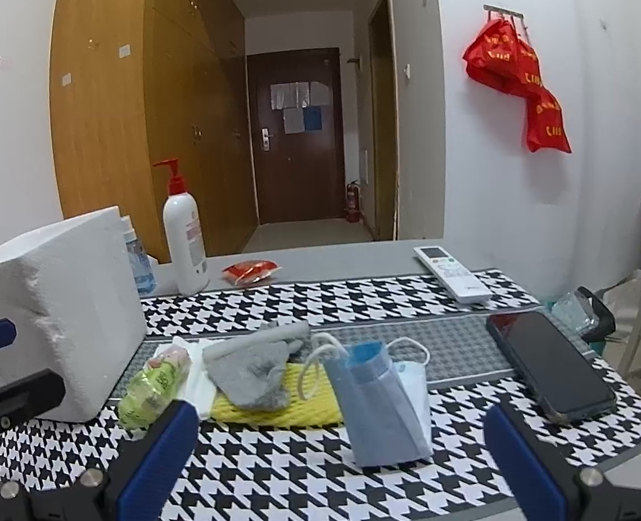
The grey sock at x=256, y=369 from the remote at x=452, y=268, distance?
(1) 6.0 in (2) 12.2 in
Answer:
2
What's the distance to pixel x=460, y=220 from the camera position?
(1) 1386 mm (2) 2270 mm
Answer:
1
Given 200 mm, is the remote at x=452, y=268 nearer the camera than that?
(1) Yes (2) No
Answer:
2
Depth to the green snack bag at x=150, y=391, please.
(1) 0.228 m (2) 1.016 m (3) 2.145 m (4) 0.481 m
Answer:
1
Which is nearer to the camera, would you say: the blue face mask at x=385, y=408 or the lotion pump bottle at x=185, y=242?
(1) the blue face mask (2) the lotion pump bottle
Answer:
1
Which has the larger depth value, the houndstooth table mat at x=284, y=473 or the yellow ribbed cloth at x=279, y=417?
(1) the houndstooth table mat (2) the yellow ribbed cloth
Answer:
2
